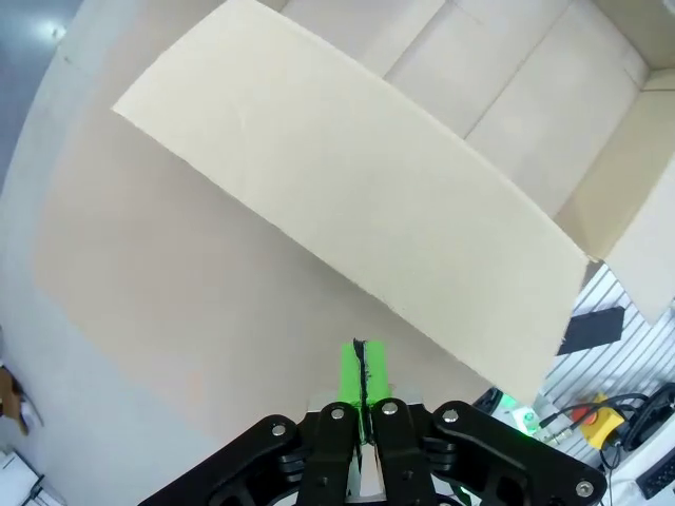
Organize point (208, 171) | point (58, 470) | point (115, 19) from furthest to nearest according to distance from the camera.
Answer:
point (58, 470) > point (115, 19) > point (208, 171)

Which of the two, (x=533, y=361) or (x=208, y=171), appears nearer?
(x=208, y=171)

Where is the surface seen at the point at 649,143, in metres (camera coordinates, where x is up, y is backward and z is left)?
(0.106, -0.255, -0.291)

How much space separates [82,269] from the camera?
423mm

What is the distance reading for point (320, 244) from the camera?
0.681 feet

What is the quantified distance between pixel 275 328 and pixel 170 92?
0.920 feet

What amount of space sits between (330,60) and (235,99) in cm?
7.5

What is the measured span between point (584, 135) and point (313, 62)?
28.7cm

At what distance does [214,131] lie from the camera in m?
0.204

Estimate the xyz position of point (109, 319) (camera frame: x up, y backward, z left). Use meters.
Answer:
(-0.082, -0.440, 0.299)

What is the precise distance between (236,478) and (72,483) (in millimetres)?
3134

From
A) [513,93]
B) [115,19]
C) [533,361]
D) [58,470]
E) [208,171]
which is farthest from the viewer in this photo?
[58,470]

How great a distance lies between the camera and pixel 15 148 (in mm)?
1323

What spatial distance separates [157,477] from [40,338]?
100.6 centimetres

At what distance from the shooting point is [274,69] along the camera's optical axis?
0.737ft

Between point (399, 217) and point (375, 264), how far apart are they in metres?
0.033

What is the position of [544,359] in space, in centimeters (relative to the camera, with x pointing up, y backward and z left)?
(-7.1, -23.0, -14.5)

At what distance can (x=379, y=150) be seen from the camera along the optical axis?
23.1cm

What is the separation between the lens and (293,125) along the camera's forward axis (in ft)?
0.718

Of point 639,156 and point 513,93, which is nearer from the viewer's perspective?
point 639,156

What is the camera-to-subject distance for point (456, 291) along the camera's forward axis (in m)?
0.223

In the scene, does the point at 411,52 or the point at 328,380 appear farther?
the point at 328,380

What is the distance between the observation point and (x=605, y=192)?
28.6cm
